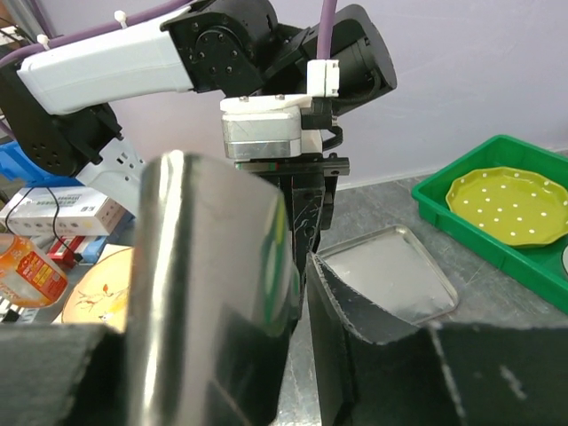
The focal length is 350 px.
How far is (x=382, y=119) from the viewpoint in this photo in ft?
2.374

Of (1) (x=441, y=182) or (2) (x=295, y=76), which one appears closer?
(2) (x=295, y=76)

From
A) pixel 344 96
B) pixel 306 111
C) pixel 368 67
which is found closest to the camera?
pixel 306 111

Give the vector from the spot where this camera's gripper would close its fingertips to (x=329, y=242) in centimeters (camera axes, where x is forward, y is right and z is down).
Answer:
(50.6, 9.1, 3.4)

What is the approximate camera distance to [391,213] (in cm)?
67.4

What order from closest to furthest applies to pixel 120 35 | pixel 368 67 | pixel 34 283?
pixel 368 67 → pixel 120 35 → pixel 34 283

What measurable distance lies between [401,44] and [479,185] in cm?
30.0

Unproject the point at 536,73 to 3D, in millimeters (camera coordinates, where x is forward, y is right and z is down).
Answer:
(656, 486, -268)

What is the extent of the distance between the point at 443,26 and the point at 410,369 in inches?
27.90

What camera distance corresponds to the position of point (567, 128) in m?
0.738

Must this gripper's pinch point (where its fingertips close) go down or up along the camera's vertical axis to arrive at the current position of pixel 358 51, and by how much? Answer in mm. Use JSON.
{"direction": "up", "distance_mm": 134}

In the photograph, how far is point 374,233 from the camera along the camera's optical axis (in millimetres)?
641

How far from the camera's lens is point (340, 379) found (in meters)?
0.068

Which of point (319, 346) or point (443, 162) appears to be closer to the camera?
point (319, 346)

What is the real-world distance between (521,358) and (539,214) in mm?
688

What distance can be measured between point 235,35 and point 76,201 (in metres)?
0.668

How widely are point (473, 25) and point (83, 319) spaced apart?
851 mm

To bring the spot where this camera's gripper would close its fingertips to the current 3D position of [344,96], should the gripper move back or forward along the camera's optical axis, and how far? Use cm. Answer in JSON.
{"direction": "forward", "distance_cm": 11.5}

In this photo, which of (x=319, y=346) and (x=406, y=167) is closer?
(x=319, y=346)

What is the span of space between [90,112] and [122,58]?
0.413ft

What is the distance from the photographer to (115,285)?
2.111 ft

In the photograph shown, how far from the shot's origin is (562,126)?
28.93 inches

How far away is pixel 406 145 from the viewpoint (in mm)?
769

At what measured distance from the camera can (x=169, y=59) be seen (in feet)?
0.905

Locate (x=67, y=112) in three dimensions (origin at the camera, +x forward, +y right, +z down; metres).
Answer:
(0.350, -0.218, -0.103)

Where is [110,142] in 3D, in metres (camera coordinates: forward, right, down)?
(0.410, -0.205, -0.085)

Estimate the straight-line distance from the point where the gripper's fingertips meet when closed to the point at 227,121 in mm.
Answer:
86
